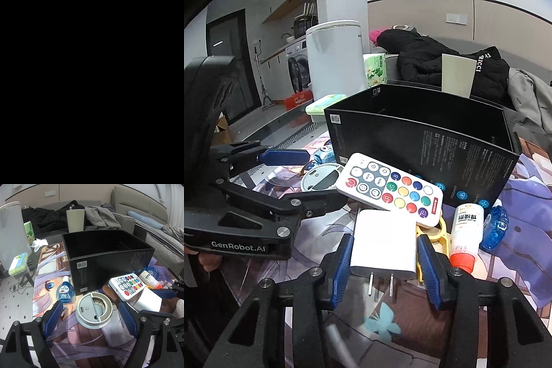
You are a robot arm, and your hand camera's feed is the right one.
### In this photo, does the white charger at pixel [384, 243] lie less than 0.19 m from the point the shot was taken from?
yes

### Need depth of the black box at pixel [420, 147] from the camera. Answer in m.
Approximately 0.13 m.

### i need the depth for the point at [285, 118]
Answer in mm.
It's about 417 mm away.

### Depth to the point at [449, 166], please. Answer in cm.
The point at [449, 166] sits about 12 cm away.

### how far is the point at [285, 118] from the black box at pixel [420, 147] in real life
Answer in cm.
Best guess: 43 cm.

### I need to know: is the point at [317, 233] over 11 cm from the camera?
yes

